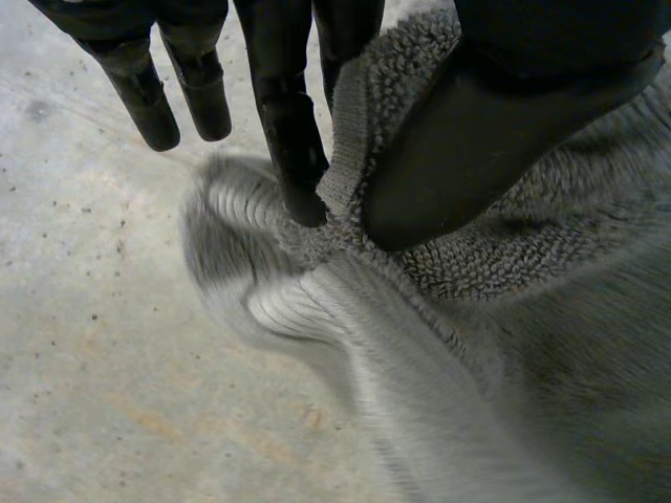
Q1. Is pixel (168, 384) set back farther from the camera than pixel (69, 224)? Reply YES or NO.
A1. NO

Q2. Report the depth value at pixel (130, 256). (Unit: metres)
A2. 0.601 m

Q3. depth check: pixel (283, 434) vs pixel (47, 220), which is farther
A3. pixel (47, 220)

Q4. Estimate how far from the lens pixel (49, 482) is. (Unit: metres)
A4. 0.511 m

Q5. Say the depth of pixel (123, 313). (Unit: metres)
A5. 0.575 m

